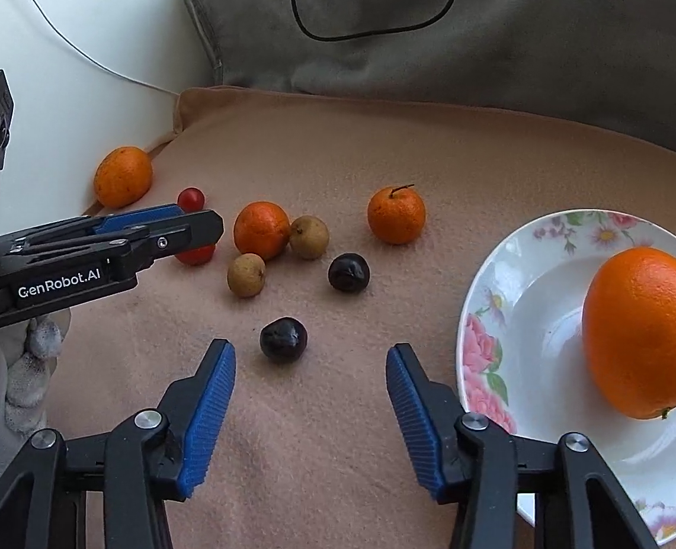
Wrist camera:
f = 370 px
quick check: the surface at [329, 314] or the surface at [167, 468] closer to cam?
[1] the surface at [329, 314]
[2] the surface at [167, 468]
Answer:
2
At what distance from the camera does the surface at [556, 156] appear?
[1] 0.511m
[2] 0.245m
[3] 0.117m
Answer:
2
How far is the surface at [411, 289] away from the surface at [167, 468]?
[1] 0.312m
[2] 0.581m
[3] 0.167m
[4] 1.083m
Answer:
3
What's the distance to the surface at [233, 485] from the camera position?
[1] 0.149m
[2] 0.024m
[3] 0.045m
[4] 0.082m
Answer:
1
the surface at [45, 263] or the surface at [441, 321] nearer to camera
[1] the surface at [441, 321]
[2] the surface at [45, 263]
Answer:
2
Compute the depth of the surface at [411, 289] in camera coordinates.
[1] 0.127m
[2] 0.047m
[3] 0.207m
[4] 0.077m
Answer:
3
